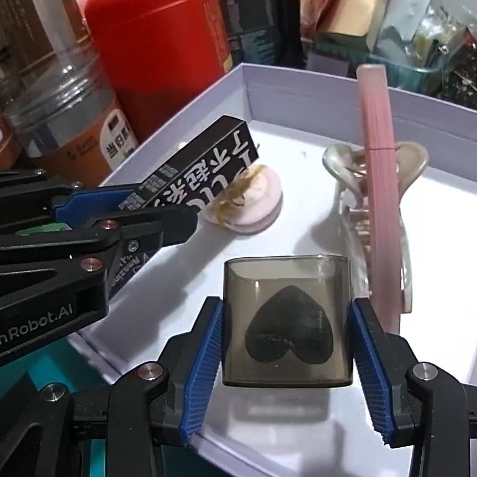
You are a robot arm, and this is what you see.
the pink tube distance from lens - 5.7 in
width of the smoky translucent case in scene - 1.5 in
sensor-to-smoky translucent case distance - 4.0 in
